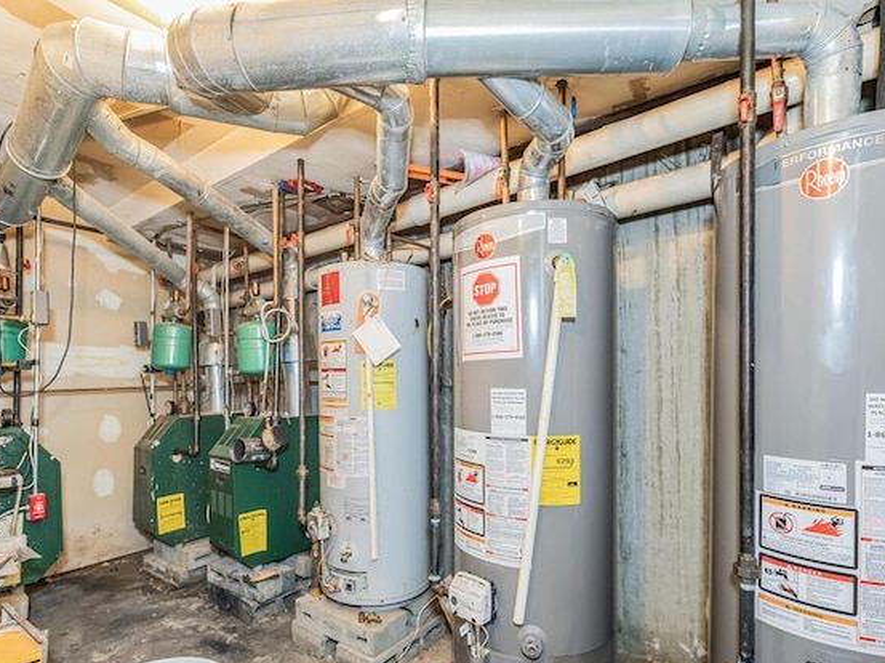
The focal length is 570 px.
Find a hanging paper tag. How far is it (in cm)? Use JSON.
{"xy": [565, 287], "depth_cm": 152.1}
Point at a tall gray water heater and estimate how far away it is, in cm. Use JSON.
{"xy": [496, 470], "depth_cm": 161.1}
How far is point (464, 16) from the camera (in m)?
1.28
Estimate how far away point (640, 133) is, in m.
1.77
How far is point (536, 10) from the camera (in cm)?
127.4
